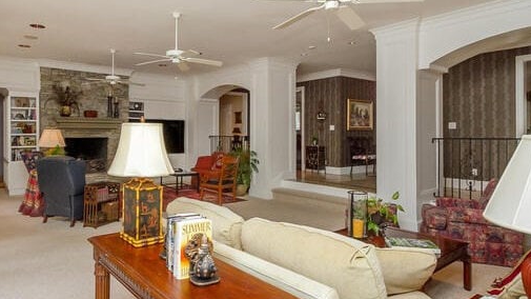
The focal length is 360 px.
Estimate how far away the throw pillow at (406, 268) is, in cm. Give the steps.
Opposite edges: (378, 261), (437, 261)
Actual span: about 27.6 cm
Apparent span = 437 - 378 = 59 px
Distance = focal length * actual span / apparent span = 360 * 27.6 / 59 = 168.4 cm
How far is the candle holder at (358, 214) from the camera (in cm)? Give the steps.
Opposite edges: (358, 191), (356, 238)
Actual span: about 39.4 cm
Apparent span = sqrt((358 - 356)^2 + (238 - 191)^2) = 47 px
Distance = focal length * actual span / apparent span = 360 * 39.4 / 47 = 301.8 cm
